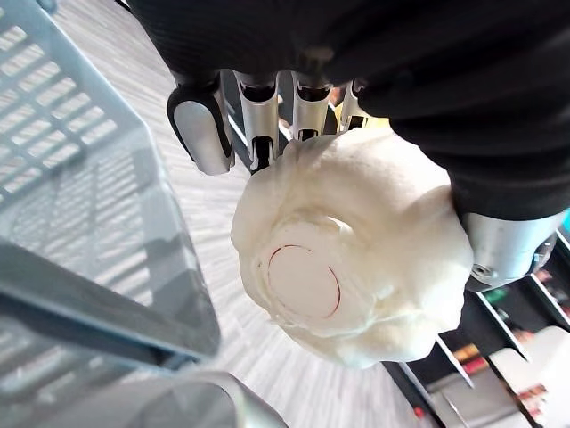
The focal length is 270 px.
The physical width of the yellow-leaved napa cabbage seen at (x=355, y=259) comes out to 0.083m.
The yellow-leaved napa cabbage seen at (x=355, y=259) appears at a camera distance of 0.088m.
